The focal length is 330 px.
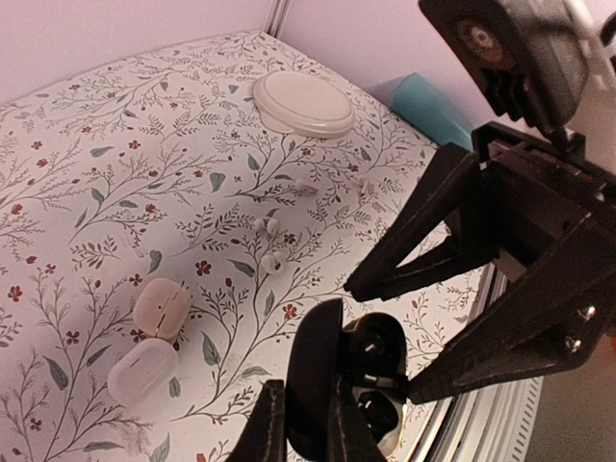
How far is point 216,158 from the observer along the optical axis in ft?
1.341

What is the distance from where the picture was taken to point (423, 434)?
0.904 ft

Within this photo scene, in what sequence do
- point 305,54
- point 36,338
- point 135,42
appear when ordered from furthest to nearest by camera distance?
point 305,54 > point 135,42 > point 36,338

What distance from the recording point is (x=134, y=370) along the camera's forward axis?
214 millimetres

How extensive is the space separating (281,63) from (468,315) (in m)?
0.592

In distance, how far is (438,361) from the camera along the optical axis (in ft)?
0.291

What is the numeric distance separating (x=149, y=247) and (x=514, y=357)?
0.314m

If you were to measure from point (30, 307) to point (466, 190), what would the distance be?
34.7 centimetres

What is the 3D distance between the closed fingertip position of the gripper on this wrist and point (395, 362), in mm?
33

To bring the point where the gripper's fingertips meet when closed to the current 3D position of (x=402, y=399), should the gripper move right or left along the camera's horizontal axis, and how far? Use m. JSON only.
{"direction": "right", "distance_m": 0.033}

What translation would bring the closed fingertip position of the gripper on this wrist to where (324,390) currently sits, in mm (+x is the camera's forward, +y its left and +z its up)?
(-13, -5, 8)

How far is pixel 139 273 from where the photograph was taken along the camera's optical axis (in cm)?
28.6

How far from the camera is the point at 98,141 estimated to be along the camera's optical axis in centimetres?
36.1

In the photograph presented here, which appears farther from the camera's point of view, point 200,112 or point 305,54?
point 305,54

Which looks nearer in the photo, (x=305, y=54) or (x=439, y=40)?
(x=439, y=40)

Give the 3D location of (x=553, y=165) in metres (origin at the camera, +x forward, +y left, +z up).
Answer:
(0.097, -0.093, 0.023)

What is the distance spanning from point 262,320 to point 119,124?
327 millimetres

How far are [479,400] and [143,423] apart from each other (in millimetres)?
353

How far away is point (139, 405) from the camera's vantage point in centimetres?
21.7

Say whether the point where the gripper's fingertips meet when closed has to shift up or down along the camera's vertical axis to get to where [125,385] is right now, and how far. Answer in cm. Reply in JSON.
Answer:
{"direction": "down", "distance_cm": 6.9}

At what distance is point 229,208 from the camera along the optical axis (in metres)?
0.368

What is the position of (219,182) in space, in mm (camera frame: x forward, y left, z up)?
(386, 103, 54)

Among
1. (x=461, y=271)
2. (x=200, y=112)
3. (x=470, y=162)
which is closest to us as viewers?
(x=470, y=162)

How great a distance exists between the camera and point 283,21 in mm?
743

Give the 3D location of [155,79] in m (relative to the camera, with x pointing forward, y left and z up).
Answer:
(0.475, 0.252, 0.248)

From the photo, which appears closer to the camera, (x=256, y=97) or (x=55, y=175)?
(x=55, y=175)

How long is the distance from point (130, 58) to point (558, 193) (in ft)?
2.142
